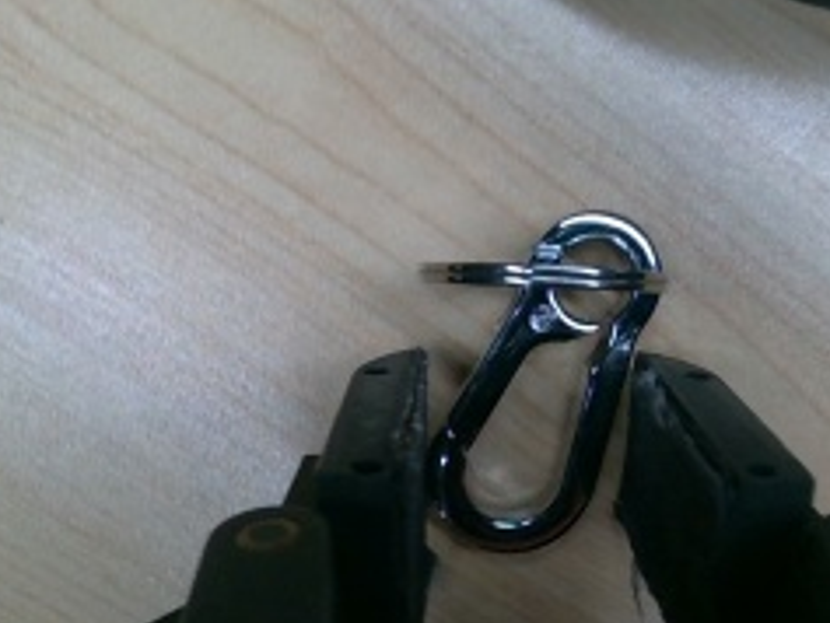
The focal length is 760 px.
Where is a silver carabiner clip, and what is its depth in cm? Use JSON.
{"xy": [541, 323], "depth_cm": 10.5}
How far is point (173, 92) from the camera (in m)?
0.102
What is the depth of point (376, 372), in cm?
9.4
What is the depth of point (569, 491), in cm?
11.0
